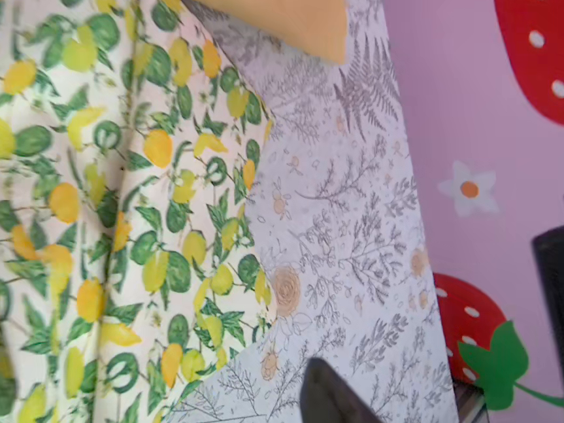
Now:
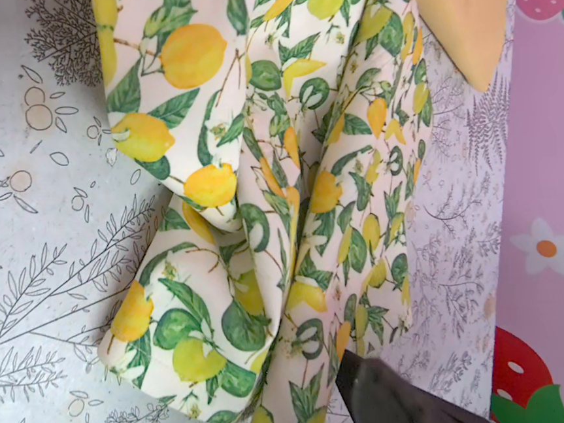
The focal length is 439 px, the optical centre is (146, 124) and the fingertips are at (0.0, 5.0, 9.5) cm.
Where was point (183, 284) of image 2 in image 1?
out of view
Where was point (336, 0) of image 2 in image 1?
[91, 52]
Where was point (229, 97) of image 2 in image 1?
out of view
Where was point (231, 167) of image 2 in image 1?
out of view
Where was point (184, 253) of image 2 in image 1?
out of view
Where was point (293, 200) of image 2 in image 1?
[61, 254]
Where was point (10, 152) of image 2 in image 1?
out of view
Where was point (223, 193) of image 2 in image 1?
out of view
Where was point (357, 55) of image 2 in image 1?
[132, 93]
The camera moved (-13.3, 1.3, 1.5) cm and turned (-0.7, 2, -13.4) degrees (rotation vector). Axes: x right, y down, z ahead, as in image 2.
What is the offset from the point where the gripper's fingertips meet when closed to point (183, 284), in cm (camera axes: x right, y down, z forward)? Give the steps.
Match in image 1: out of view, so can't triangulate
Estimated depth ≈ 18.5 cm
Right of the camera ≈ 1.6 cm
Down from the camera ≈ 6.3 cm
Offset = (right, down, depth) - fingertips = (1.6, 6.3, 18.5) - (0.0, 5.0, 9.5) = (1.6, 1.3, 9.0) cm
Is that point where the fingertips would close? no
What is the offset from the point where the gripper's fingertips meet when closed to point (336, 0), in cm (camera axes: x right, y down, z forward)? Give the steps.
Match in image 1: (91, 52)
Lens distortion: small
With the camera's turn undone = (91, 52) rotated by (0.7, -2, 13.4) degrees = (94, 34)
Parallax in x = 94 - 336 = -242 px
Pixels from centre = 94 - 146 = -52 px
Depth = (focal length * move right - pixels from centre * move ahead) / parallax = (439 * (-13.3) - (-52) * 1.5) / (-242) = (-5838.7 - (-78)) / (-242) = -5760.7 / (-242) = 23.8 cm
Right of the camera ≈ 10.4 cm
Down from the camera ≈ -6.3 cm
Offset = (right, down, depth) - fingertips = (10.4, -6.3, 23.8) - (0.0, 5.0, 9.5) = (10.4, -11.3, 14.3) cm
Is that point where the fingertips would close? no
